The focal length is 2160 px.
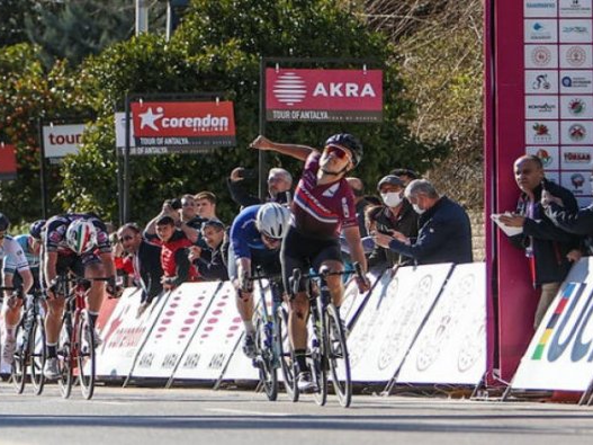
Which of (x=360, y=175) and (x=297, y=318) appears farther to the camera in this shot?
(x=360, y=175)

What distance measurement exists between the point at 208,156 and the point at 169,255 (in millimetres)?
10513

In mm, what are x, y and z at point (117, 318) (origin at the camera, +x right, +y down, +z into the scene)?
(-2038, 1090, 24572)

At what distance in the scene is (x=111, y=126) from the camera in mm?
35210

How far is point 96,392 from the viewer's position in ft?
68.6

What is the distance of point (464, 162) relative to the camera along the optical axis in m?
33.3

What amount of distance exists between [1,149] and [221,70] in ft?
42.0

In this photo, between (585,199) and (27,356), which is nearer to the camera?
(585,199)

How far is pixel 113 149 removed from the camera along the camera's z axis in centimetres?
3468

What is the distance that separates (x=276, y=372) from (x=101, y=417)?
108 inches

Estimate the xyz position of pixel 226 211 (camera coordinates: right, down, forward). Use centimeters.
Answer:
(-107, -17, 3318)

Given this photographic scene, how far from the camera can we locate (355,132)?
33159 millimetres

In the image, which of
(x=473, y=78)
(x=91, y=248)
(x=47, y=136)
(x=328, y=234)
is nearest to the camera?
(x=328, y=234)

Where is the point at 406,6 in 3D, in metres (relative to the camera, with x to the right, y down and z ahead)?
(1.68, -3.30, 32.91)

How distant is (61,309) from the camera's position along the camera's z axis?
65.9ft

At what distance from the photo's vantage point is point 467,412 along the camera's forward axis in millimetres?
14019

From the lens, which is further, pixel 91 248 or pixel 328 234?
pixel 91 248

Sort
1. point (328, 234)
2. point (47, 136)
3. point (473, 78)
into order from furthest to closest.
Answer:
point (47, 136)
point (473, 78)
point (328, 234)

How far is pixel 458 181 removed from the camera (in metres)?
33.6

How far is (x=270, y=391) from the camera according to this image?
16.4m

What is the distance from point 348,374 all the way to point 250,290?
1967 millimetres

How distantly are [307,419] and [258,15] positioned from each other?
2229cm

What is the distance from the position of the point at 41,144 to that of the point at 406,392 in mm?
21676
